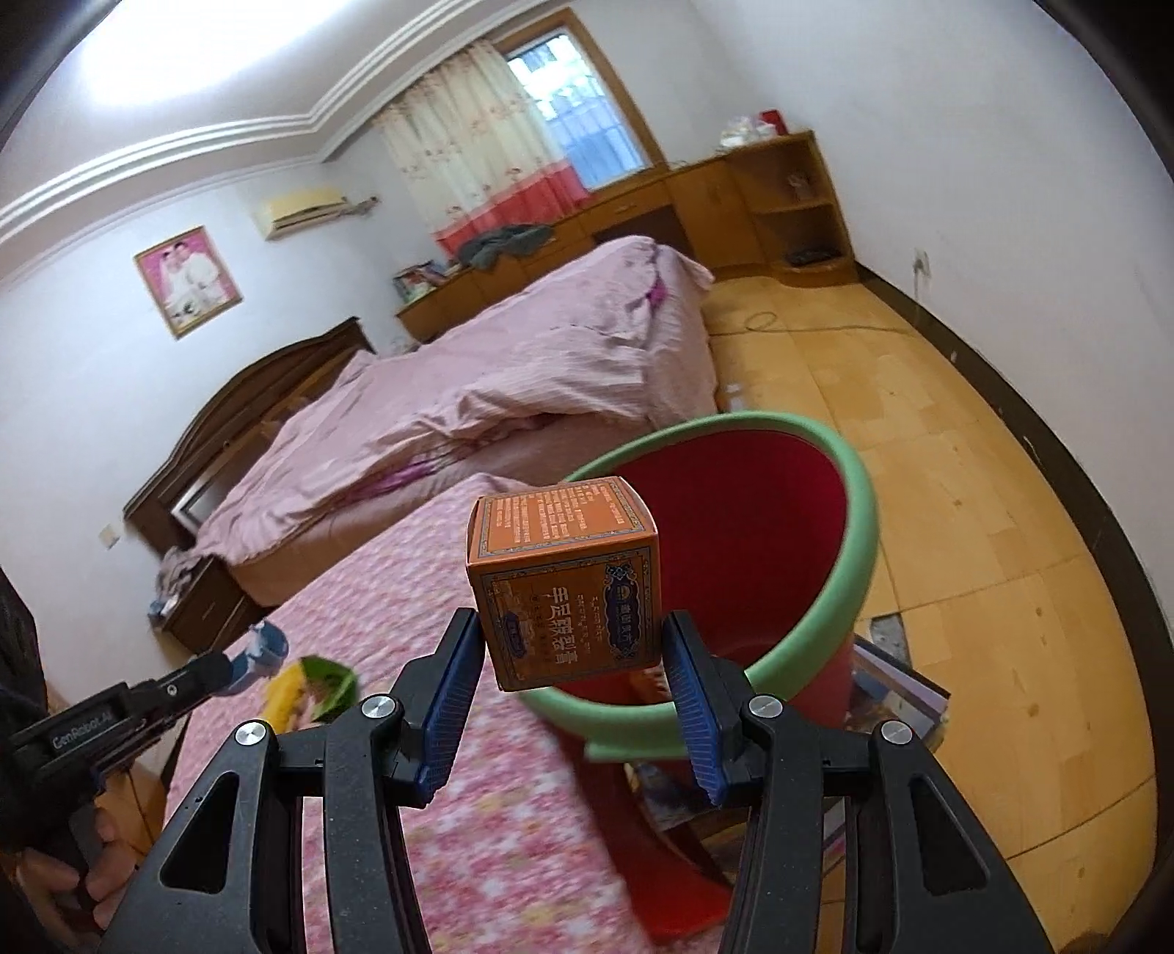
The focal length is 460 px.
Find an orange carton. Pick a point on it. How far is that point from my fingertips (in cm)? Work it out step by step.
Where the fingertips would meet: pixel (580, 627), depth ≈ 12.9 cm
Orange carton: pixel (564, 564), depth ≈ 10.2 cm
Ahead = object depth - fingertip depth = 10.2 - 12.9 = -2.7 cm
Right of the fingertips ≈ -0.4 cm
Down from the fingertips ≈ -2.2 cm
Distance = √(ahead² + right² + down²) = √((-2.7)² + (-0.4)² + (-2.2)²) = 3.5 cm
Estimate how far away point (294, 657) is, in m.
0.41
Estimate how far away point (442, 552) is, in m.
0.42
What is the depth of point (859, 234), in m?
1.48
